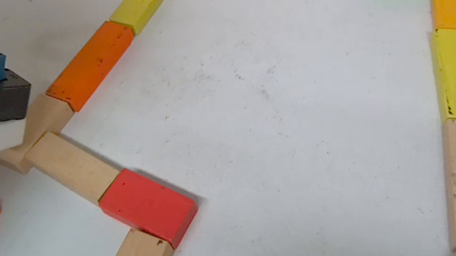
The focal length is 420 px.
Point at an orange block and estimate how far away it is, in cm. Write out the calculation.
Location: (92, 64)
Opposite edges: (63, 100), (123, 25)
Apparent span = √((123 - 63)² + (100 - 25)²) = 96 px
True span ≈ 9.0 cm
Distance = focal length × true span / apparent span = 420 × 9.0 / 96 = 39.4 cm
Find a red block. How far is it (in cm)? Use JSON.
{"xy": [138, 202], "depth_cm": 29.3}
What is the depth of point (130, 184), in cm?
30.2
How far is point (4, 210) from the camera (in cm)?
31.3
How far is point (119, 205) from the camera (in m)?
0.292
